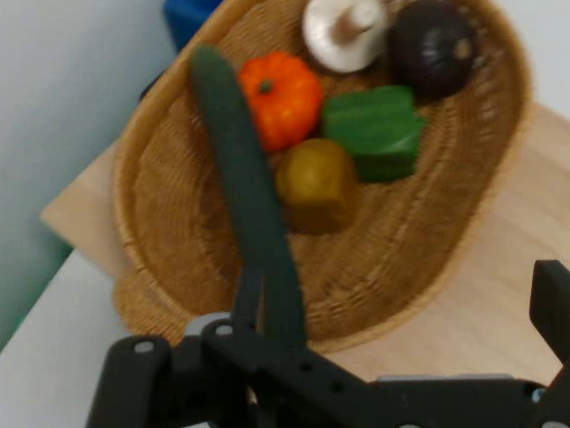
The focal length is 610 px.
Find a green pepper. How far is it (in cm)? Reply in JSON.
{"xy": [377, 130], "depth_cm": 46.3}
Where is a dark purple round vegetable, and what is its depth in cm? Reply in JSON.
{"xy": [432, 45], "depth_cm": 48.1}
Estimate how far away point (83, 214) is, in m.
0.516
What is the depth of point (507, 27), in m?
0.487
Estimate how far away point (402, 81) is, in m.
0.505
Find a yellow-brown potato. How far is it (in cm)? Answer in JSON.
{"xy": [317, 184], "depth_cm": 41.6}
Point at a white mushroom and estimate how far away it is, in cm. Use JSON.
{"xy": [342, 20], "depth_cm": 50.8}
